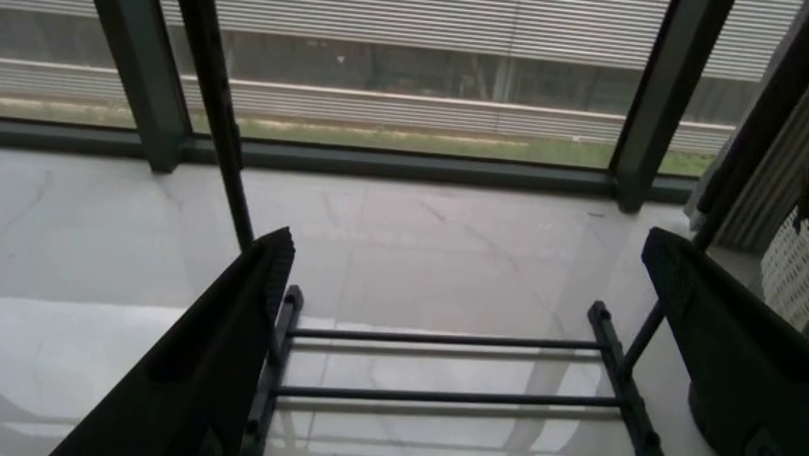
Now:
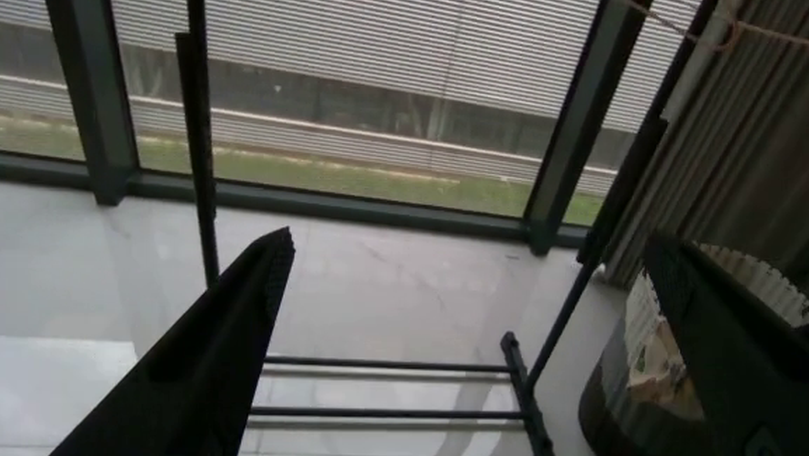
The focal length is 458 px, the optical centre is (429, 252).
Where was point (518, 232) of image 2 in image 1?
[603, 186]
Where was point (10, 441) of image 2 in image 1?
[60, 417]
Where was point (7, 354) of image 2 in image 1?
[61, 326]
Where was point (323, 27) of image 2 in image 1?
out of view
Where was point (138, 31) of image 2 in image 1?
out of view
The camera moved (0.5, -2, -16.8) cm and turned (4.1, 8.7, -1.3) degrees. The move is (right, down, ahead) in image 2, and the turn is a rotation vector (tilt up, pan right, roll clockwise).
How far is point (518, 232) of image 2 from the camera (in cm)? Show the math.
In image 1: (603, 186)
Lens distortion: small
With the camera's turn undone = (603, 186) rotated by (-4.1, -8.7, 1.3) degrees = (527, 224)
Shift in x = 527 - 518 = 9 px, too small to triangulate
Depth by eye ≈ 172.7 cm
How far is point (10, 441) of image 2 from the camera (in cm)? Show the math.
In image 1: (60, 417)
Lens distortion: small
With the camera's turn undone = (60, 417) rotated by (-4.1, -8.7, 1.3) degrees = (-92, 474)
Shift in x = -92 - 10 = -102 px
Pixels from centre = -92 - 429 = -521 px
Depth = (focal length · move right - pixels from centre · move ahead) / shift = (458 · 0.5 - (-521) · (-16.8)) / (-102) = (229 - 8752.8) / (-102) = -8523.8 / (-102) = 83.6 cm
